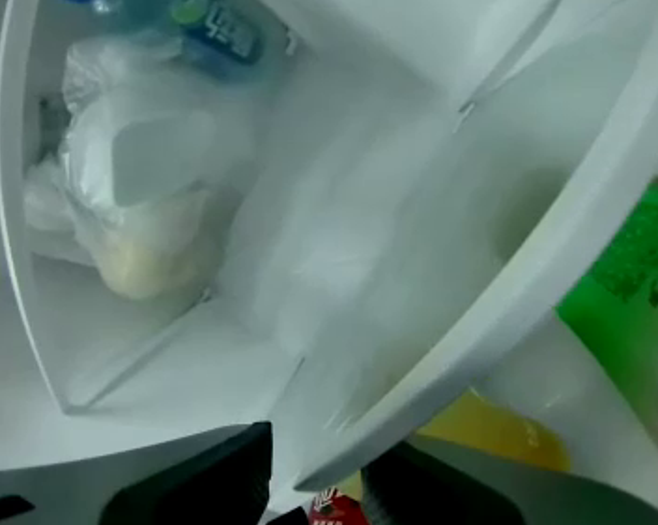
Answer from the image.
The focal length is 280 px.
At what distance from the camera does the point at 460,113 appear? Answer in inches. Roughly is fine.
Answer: Around 10 inches.
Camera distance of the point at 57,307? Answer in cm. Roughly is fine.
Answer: Around 29 centimetres.
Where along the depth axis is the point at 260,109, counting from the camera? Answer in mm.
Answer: Around 301 millimetres.
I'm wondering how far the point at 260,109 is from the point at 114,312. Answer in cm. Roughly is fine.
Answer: Around 33 centimetres.
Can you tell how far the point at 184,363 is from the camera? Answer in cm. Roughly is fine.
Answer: Around 33 centimetres.
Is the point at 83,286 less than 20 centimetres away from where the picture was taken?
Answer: No.
